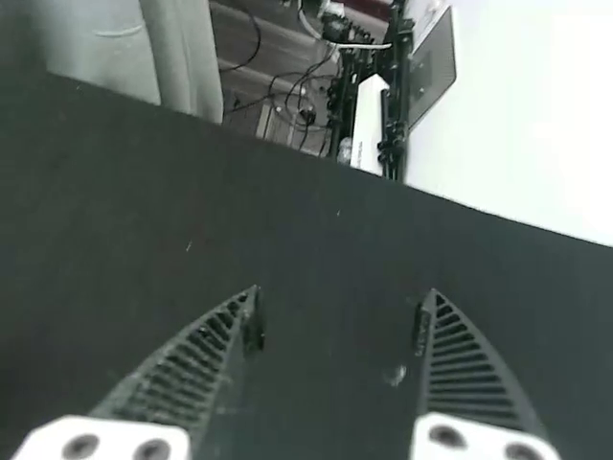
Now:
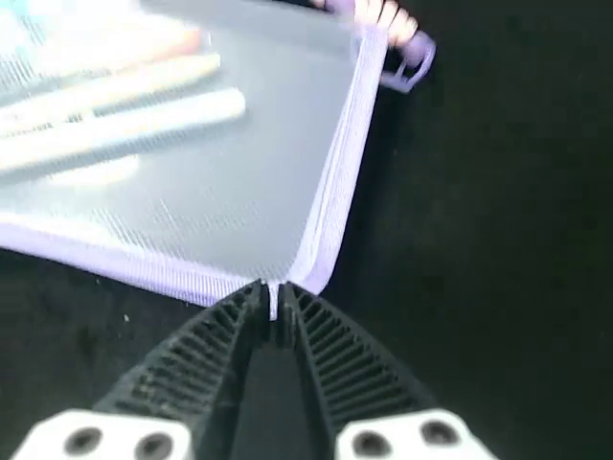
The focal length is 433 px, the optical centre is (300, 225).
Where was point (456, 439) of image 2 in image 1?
on the gripper
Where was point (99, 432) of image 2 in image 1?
on the gripper
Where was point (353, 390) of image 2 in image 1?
on the gripper
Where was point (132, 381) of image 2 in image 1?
on the gripper
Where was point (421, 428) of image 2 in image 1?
on the gripper
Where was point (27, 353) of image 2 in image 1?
out of view
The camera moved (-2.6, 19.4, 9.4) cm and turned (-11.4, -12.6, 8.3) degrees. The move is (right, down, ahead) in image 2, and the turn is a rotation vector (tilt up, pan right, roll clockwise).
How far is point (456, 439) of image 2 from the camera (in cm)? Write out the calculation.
Match in image 1: it moves with the camera, so can't triangulate
Depth ≈ 7.7 cm
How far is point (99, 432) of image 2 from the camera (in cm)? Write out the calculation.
Match in image 1: it moves with the camera, so can't triangulate
Depth ≈ 7.5 cm
